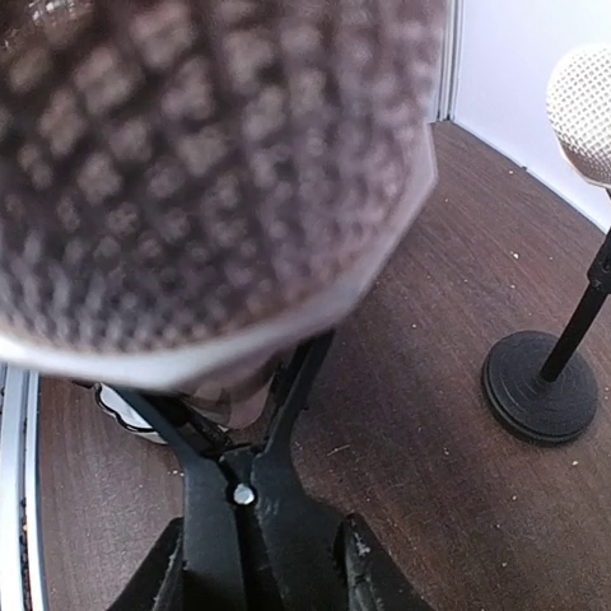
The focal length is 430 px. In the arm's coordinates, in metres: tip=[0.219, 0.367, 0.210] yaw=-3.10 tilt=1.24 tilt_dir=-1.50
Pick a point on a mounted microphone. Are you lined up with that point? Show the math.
Mounted microphone: at (602, 92)
Spot straight below the gripper: (266, 533)
Gap right in the image ≈ 0.113 m
Gap up in the image ≈ 0.080 m
Image right, in the arm's axes = (cos(yaw), sin(yaw)) = (cos(-3.10), sin(-3.10)) = (-0.999, -0.042)
Image up, in the arm's axes = (-sin(yaw), cos(yaw)) = (0.042, -0.999)
Move = gap right * image right + gap up * image up = 0.113 * (-0.999, -0.042) + 0.080 * (0.042, -0.999) = (-0.110, -0.085) m
Goal = tip + move = (0.219, 0.367) + (-0.110, -0.085) = (0.109, 0.282) m
Distance to move = sqrt((-0.110)^2 + (-0.085)^2) = 0.139 m
Lined up (within 0.02 m)? 0.139 >= 0.02, so no
